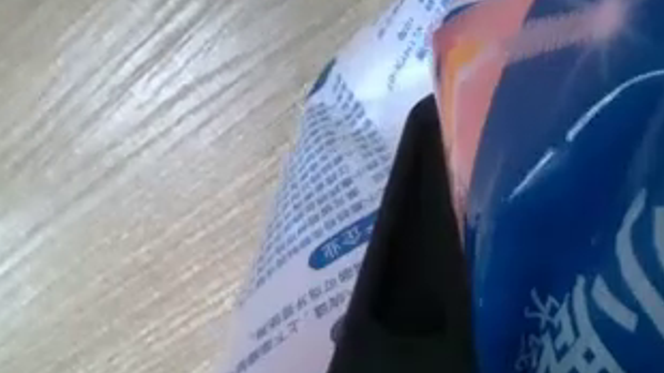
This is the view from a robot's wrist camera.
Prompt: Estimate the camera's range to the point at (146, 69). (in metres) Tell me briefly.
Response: Measured from the camera, the point at (146, 69) is 0.210 metres away.

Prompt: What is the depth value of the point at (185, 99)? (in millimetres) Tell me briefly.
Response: From where the picture was taken, the point at (185, 99) is about 209 millimetres away.

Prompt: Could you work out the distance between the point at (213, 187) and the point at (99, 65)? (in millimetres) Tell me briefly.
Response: Going straight from the point at (213, 187) to the point at (99, 65) covers 49 millimetres.

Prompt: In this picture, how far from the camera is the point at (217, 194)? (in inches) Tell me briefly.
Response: Looking through the camera, the point at (217, 194) is about 8.4 inches away.

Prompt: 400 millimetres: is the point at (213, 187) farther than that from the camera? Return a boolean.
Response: false

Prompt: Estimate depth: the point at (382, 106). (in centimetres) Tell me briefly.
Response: Along the camera's viewing axis, the point at (382, 106) is 12.3 centimetres out.

